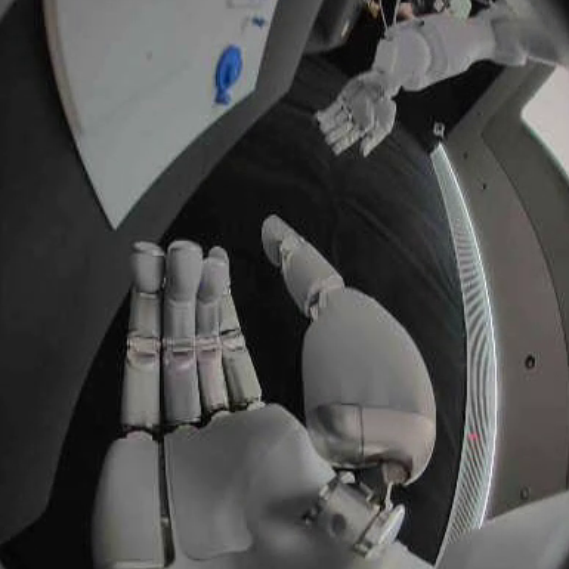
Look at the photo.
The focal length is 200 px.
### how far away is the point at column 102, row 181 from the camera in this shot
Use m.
0.131 meters.

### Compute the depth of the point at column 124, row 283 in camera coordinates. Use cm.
The camera is 25.0 centimeters from the point at column 124, row 283.

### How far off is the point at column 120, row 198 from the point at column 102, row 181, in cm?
Estimated: 4.0 centimeters.

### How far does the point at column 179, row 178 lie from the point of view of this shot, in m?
It's roughly 0.285 meters from the lens.

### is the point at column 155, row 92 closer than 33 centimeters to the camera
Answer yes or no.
yes

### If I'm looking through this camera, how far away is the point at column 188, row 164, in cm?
The point at column 188, row 164 sits about 29.1 centimeters away.

